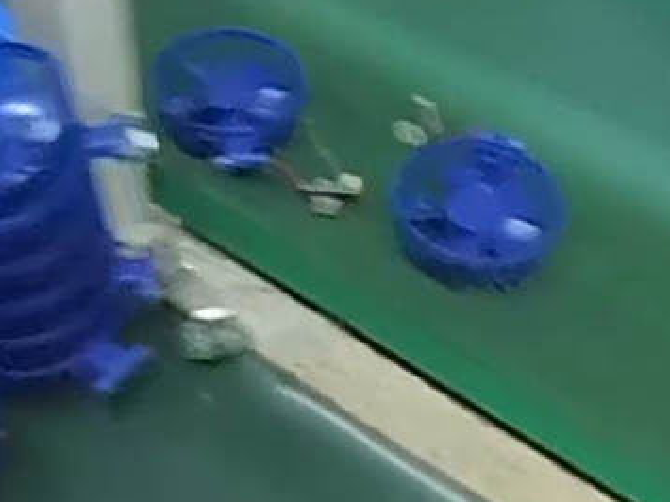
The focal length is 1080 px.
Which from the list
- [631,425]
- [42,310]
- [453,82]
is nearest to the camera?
[42,310]

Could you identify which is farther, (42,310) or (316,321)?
(316,321)

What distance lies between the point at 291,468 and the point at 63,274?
0.13m

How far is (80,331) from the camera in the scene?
0.50m

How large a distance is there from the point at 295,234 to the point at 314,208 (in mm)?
22

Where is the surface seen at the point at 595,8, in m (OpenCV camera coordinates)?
(0.178, -0.167, 0.734)

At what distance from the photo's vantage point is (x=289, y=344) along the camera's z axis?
0.53 metres

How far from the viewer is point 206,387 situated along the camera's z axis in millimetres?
510

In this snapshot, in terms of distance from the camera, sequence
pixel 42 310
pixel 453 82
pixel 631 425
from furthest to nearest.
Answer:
pixel 453 82 > pixel 631 425 > pixel 42 310

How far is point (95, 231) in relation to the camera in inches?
18.86

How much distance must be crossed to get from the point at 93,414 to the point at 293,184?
0.18 meters

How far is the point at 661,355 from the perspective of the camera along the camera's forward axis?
0.56 m

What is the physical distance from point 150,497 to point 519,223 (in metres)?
0.23

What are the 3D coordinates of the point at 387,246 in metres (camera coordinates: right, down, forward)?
(0.028, -0.003, 0.586)

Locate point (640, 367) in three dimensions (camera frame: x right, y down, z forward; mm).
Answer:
(154, 58, 557)

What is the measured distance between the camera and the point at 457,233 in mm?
567

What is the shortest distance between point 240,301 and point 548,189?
0.574ft

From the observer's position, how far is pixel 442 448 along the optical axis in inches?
20.12

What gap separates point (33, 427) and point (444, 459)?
0.614ft

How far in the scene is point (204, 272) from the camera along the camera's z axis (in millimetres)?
555

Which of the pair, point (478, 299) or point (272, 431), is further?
point (478, 299)

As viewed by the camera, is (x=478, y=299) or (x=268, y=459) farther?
(x=478, y=299)

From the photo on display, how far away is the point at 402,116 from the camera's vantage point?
25.46 inches
